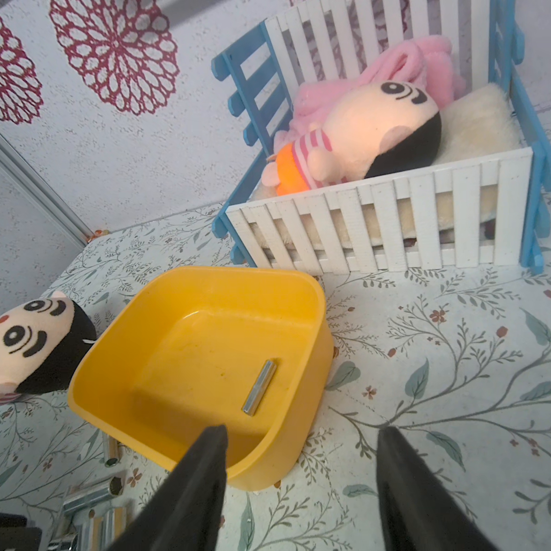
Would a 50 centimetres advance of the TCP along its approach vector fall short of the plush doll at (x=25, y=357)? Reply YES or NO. NO.
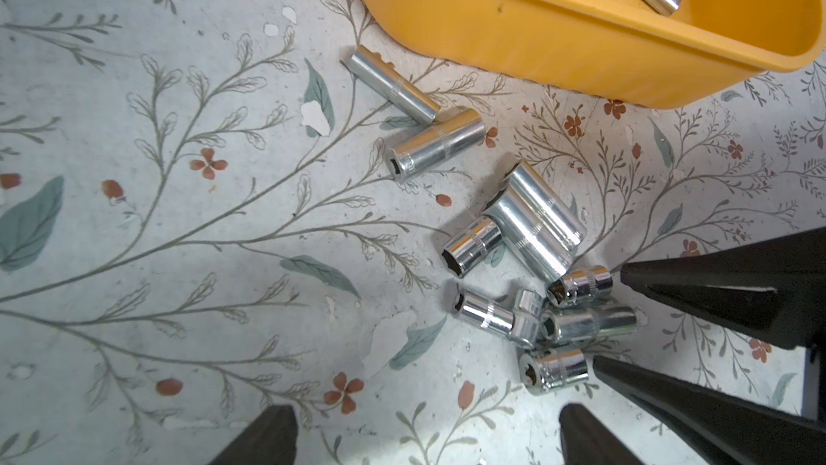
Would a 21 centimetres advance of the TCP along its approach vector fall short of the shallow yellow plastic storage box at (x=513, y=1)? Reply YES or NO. NO.
